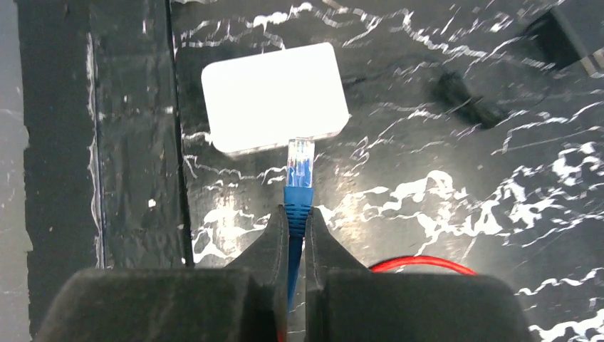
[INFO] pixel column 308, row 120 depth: 0.232 m
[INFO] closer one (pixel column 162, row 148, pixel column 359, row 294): pixel column 359, row 294
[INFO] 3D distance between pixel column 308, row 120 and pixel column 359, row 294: 0.207 m
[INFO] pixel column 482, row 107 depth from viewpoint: 0.256 m
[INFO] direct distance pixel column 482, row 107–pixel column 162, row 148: 0.267 m
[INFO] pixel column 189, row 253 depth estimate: 0.243 m
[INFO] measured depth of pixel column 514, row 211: 0.256 m
